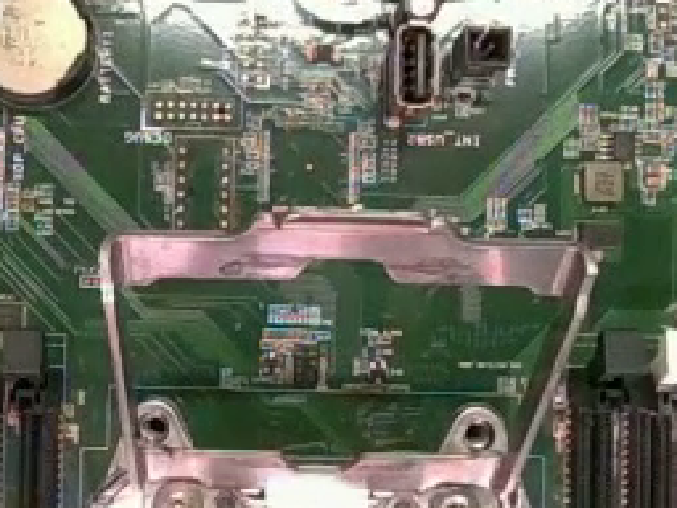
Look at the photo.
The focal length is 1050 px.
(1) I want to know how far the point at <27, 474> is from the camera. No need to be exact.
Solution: The range from the camera to the point at <27, 474> is 174 millimeters.
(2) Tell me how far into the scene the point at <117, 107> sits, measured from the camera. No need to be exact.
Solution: The camera is separated from the point at <117, 107> by 182 millimeters.
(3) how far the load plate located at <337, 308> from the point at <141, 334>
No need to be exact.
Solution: The real-world distance between the load plate located at <337, 308> and the point at <141, 334> is approximately 34 millimeters.
